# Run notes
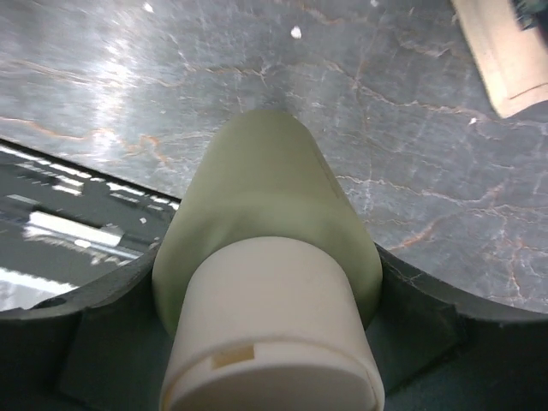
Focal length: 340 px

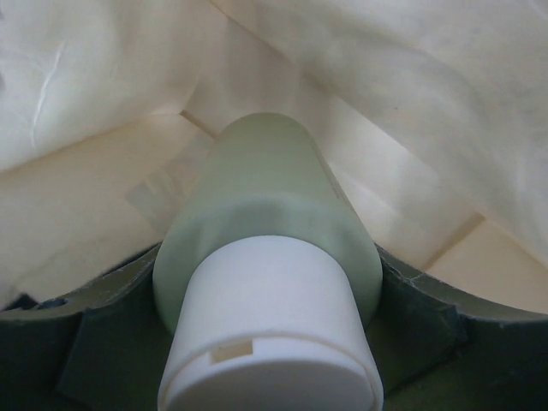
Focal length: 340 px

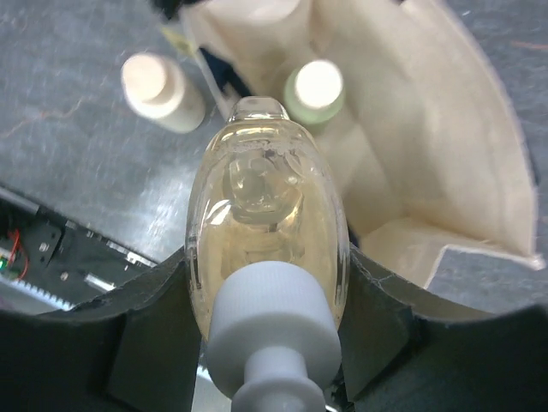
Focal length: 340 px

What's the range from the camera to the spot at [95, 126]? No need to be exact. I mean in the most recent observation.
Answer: Approx. 50 cm.
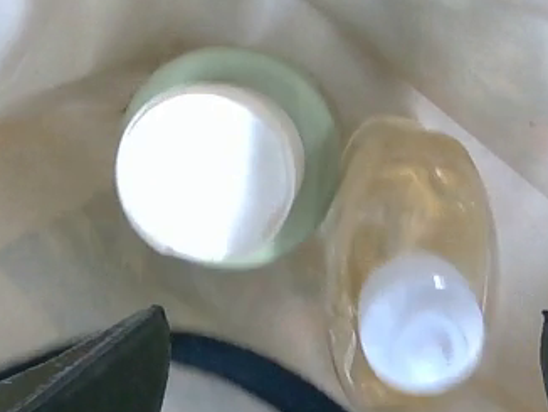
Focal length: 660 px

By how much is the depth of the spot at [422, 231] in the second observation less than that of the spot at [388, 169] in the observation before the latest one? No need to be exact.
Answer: 16 cm.
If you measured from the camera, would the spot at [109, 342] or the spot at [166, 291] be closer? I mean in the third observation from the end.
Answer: The spot at [109, 342].
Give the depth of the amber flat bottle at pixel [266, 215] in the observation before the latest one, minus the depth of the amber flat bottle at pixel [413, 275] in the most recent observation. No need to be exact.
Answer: -4 cm.
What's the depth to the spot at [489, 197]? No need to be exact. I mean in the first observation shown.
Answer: Approx. 30 cm.
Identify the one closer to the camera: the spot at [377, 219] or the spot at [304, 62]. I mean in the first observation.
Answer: The spot at [304, 62].
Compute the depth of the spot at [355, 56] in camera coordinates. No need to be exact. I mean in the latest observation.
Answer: Approx. 32 cm.
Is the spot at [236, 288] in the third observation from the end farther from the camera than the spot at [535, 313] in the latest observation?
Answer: No.
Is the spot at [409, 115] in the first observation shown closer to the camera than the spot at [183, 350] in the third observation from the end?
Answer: No.
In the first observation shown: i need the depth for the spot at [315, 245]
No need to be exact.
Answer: Approx. 9 cm.
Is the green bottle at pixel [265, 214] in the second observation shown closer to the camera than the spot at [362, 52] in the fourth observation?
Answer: Yes.
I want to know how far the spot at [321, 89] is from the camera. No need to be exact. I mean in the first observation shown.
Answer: Approx. 25 cm.
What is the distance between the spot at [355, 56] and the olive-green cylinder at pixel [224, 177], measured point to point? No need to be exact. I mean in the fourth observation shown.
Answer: Approx. 17 cm.
